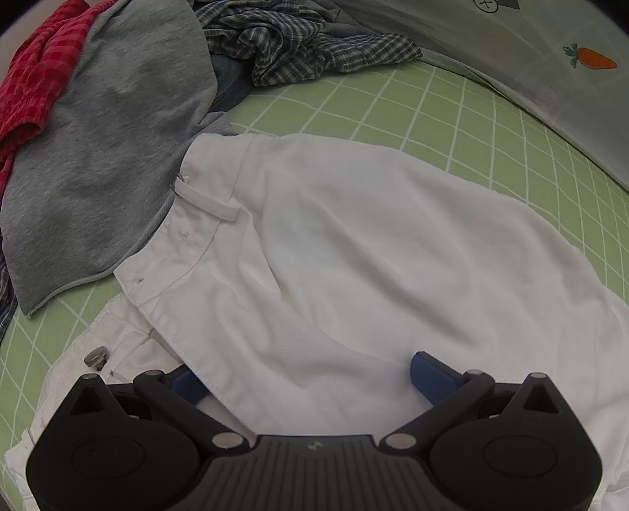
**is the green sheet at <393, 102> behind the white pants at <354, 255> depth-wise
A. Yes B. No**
A.

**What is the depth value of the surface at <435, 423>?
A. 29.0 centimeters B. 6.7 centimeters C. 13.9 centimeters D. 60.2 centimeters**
B.

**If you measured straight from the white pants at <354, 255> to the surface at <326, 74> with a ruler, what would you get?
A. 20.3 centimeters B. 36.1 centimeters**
A.

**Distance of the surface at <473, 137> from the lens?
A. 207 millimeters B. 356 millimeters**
A.

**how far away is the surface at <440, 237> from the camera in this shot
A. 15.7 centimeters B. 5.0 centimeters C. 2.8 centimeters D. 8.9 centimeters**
A.

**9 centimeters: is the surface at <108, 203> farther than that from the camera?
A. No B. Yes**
B.

